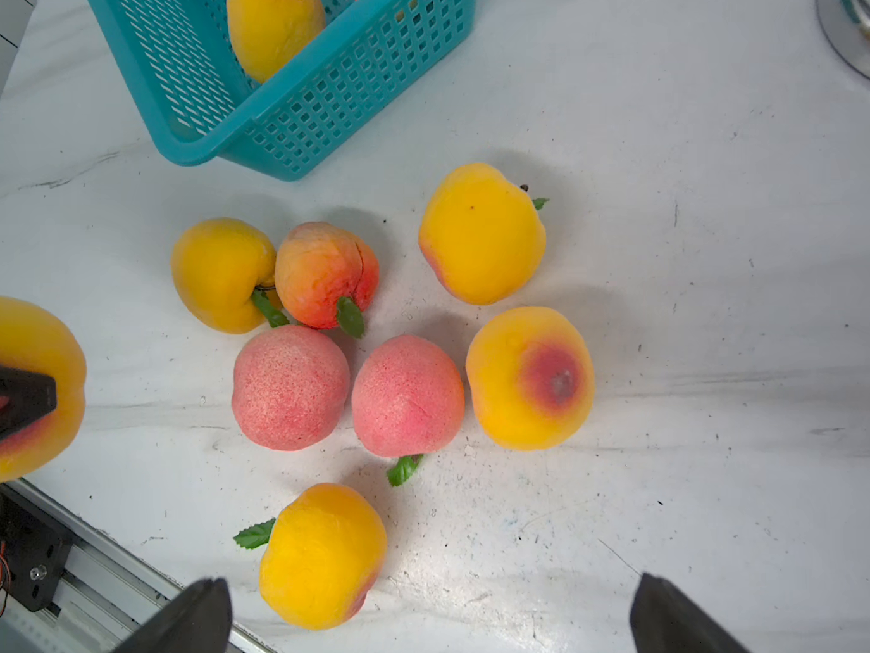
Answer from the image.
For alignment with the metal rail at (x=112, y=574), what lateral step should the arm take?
From here, 275 millimetres to the left.
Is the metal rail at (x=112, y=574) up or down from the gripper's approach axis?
Go down.
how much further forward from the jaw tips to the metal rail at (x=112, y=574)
187 millimetres ahead.
